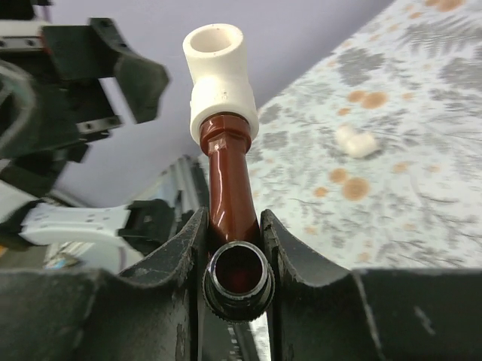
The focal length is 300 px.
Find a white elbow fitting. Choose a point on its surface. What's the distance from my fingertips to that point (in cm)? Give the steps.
Where the fingertips would meet: pixel (235, 216), depth ≈ 14.9 cm
White elbow fitting: pixel (228, 63), depth ≈ 15.7 cm
Forward = object depth - fingertip depth = 15.7 - 14.9 = 0.8 cm
Right of the fingertips ≈ -0.4 cm
Down from the fingertips ≈ -8.1 cm
Total distance = √(forward² + right² + down²) = √(0.8² + (-0.4)² + (-8.1)²) = 8.1 cm
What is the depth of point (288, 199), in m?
0.504
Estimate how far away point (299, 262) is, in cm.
8.3
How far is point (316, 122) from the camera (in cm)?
56.8
